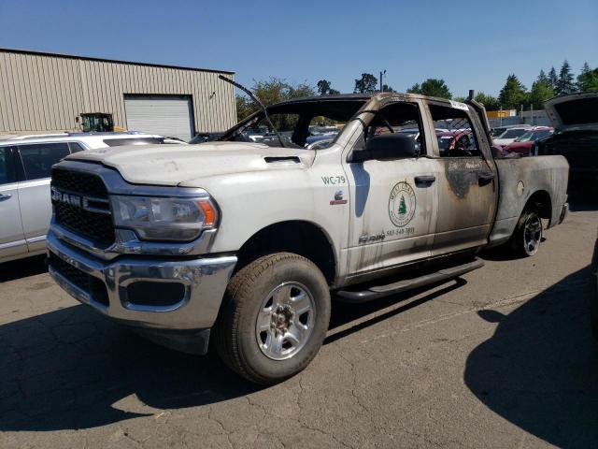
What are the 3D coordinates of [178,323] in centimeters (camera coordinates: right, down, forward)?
(-67, 55, 264)

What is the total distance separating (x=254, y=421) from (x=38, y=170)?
4.71 m

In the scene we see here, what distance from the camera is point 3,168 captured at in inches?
223

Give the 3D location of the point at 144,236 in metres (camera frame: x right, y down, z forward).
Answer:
(-0.85, 0.06, 2.60)

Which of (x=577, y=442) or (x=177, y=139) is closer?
(x=577, y=442)

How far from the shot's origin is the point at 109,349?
3732 millimetres

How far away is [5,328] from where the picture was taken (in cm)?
422

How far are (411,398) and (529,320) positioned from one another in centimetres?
173

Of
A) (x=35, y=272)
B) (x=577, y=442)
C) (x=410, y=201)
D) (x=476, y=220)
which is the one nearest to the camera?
(x=577, y=442)

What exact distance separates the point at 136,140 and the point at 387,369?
5.29 metres

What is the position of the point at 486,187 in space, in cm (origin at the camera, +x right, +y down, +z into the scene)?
(184, -36, 463)

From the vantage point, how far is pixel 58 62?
22.3 metres

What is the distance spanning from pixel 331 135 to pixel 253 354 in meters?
2.16

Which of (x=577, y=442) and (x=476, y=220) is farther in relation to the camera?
(x=476, y=220)

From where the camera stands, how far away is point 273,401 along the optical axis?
9.64 ft

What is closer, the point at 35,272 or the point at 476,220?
the point at 476,220

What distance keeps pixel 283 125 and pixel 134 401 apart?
313 centimetres

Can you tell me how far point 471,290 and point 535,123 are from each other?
60428mm

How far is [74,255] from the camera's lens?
297cm

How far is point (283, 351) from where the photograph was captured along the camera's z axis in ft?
10.2

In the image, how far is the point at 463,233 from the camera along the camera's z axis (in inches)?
175

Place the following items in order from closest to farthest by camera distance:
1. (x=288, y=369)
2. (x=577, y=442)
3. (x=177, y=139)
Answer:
(x=577, y=442)
(x=288, y=369)
(x=177, y=139)

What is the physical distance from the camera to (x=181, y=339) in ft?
8.91
